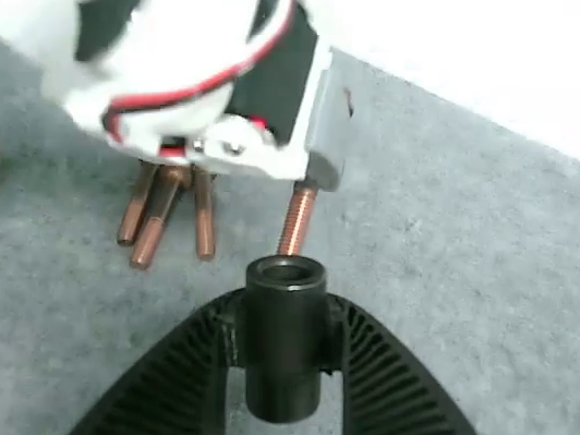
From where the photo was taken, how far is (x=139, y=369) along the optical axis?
9.4 centimetres

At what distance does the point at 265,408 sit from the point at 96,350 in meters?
0.114

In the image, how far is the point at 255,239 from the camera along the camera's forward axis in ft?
0.862

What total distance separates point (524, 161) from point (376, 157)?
0.121 m

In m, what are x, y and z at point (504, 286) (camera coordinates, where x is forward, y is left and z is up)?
(0.268, -0.119, -0.038)

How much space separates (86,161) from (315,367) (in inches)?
8.60

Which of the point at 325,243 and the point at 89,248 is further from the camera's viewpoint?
the point at 325,243

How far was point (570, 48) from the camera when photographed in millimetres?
378

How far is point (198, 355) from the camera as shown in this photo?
100 millimetres

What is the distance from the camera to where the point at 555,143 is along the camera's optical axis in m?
0.393

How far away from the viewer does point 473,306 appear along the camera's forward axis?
0.254 m

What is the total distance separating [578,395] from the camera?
0.740ft

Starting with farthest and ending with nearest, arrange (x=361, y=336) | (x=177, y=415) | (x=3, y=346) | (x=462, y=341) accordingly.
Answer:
1. (x=462, y=341)
2. (x=3, y=346)
3. (x=361, y=336)
4. (x=177, y=415)

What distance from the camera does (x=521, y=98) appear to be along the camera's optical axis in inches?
16.48

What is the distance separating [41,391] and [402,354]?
0.152 m

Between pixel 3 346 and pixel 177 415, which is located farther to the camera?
pixel 3 346

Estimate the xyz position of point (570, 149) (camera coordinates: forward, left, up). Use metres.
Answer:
(0.390, -0.228, 0.055)

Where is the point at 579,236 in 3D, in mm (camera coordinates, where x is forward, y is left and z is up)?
(312, -188, -12)

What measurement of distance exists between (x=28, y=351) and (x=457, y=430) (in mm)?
179

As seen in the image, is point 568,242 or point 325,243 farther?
point 568,242

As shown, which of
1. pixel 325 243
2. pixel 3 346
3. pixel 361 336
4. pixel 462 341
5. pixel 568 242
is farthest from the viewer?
pixel 568 242

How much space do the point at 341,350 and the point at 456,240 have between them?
19.7 centimetres

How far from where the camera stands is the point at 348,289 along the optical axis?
0.815 feet
